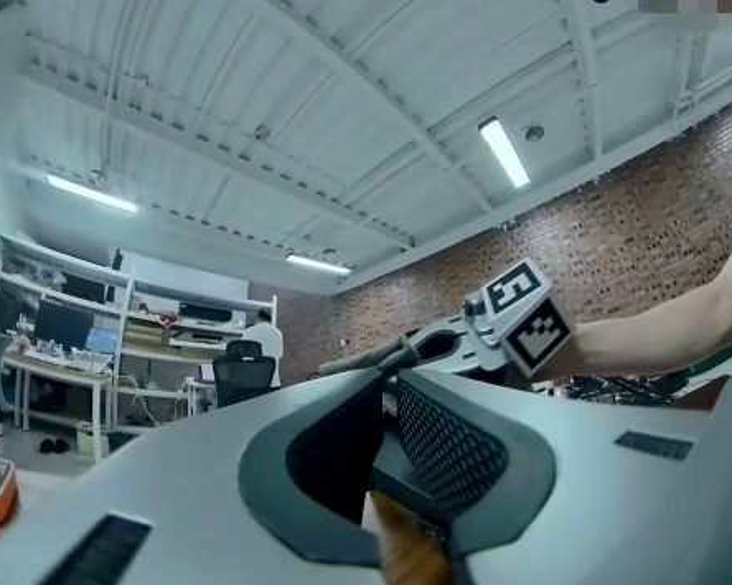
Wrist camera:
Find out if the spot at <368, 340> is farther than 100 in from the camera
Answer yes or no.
yes
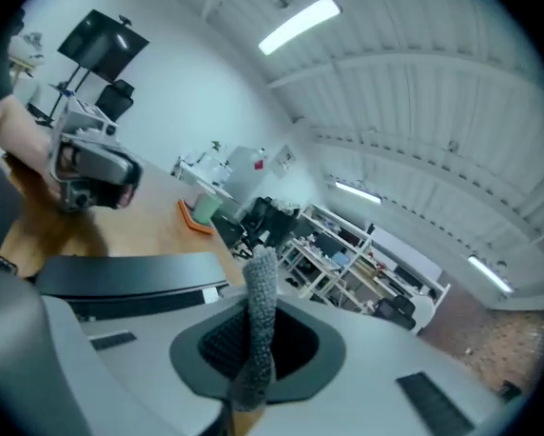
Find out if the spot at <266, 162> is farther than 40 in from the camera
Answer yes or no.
yes
